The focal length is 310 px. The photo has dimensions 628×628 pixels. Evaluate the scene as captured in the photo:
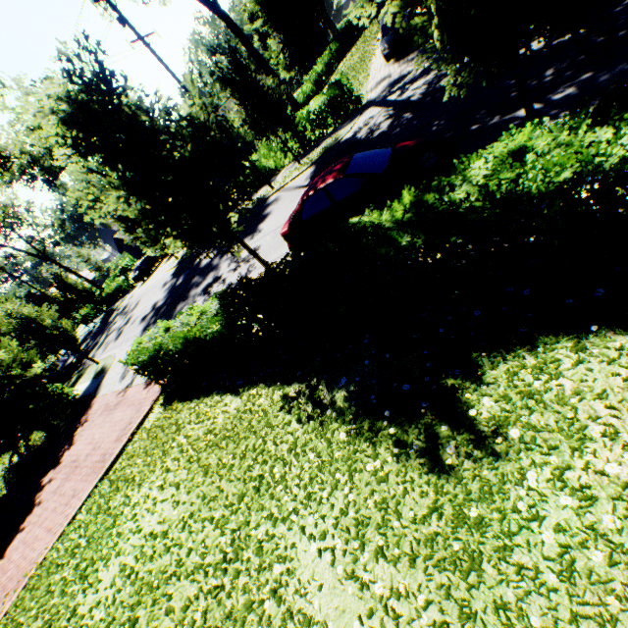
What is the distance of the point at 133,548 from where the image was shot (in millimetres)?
5812

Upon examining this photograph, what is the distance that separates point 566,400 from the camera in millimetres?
3166

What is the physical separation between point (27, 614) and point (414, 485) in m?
8.84

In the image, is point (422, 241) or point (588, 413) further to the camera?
point (422, 241)

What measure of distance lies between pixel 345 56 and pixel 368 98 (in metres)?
30.3

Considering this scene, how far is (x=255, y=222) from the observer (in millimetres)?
17844

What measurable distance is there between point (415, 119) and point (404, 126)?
0.43 metres

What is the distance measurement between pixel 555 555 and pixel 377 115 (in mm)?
16872

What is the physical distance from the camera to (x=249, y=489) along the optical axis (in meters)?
4.90

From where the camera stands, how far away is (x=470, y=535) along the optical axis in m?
2.86

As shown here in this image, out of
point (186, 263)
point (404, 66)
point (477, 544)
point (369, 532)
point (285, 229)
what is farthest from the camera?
point (186, 263)

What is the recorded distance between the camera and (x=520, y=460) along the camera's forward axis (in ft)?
10.0

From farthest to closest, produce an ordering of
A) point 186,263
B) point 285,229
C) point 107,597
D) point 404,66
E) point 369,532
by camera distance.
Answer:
point 186,263, point 404,66, point 285,229, point 107,597, point 369,532

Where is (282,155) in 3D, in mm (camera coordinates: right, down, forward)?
(-2217, -11016, 21828)

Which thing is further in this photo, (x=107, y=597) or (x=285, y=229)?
(x=285, y=229)

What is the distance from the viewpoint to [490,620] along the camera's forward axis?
245 centimetres

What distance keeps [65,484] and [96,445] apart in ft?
4.48

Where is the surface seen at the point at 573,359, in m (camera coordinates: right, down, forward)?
(2.82, 0.50, 3.42)

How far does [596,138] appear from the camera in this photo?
10.5 ft

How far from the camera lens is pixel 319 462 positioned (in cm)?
454

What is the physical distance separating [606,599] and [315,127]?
21.5 meters

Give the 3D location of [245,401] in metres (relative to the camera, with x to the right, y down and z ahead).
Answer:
(-1.51, 1.95, 6.96)

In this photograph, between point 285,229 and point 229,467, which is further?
point 285,229
